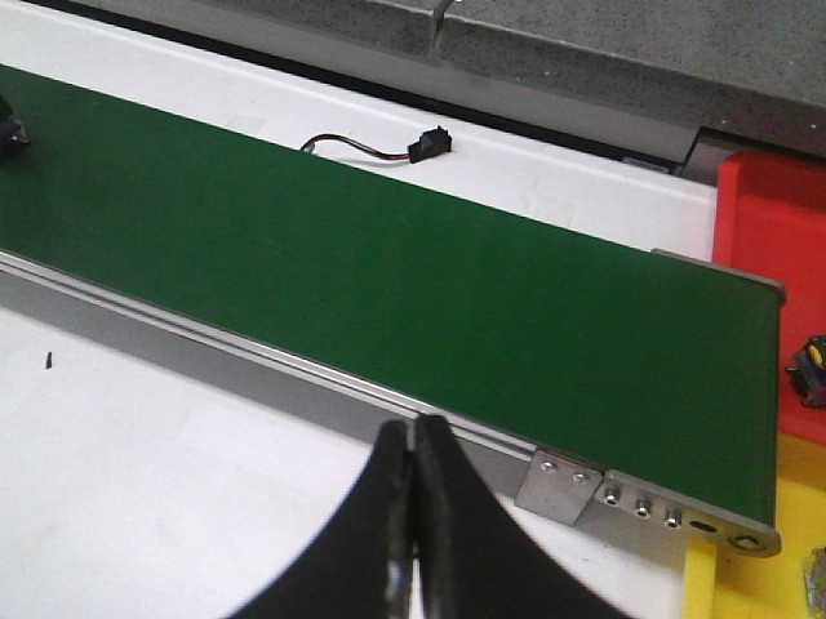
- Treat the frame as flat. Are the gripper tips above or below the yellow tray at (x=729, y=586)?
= above
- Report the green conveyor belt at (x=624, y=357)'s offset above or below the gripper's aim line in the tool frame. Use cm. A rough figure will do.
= down by 8
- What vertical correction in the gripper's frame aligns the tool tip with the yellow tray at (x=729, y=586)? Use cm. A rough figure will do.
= down by 19
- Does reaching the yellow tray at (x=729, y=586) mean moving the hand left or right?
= right
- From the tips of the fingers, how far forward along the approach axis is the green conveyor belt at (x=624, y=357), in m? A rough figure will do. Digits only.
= 0.21
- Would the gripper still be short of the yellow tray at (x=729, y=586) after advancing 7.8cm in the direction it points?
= yep
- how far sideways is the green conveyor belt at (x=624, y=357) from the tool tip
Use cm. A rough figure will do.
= right by 11
